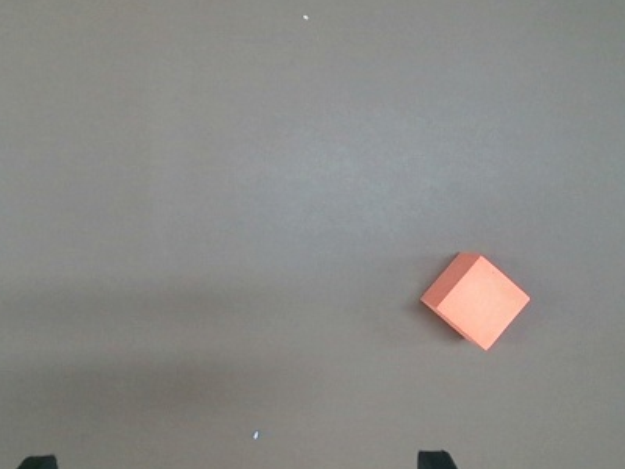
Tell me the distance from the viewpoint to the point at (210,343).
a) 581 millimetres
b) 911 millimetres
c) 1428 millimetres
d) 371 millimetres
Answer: a)
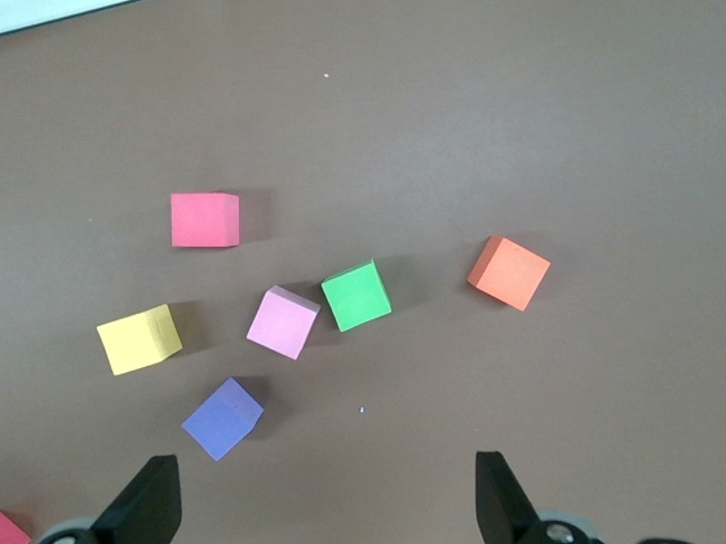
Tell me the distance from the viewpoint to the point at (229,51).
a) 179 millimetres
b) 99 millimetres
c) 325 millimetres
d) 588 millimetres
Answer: d)
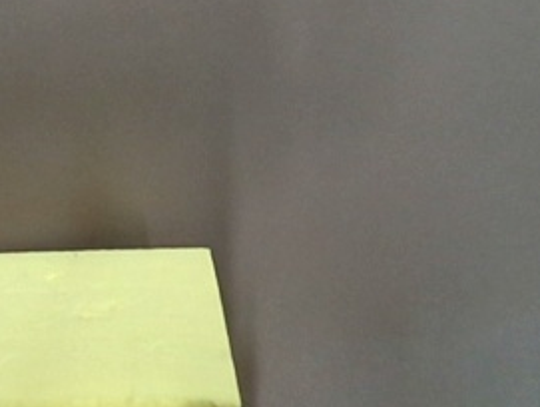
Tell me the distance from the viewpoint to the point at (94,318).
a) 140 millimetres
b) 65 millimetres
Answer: a)
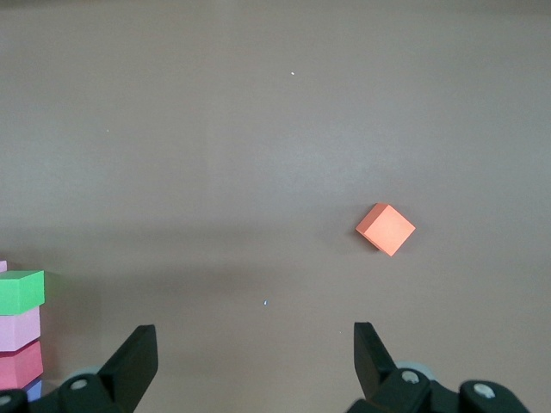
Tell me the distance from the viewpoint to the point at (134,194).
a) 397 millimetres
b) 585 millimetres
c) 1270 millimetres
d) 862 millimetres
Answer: b)
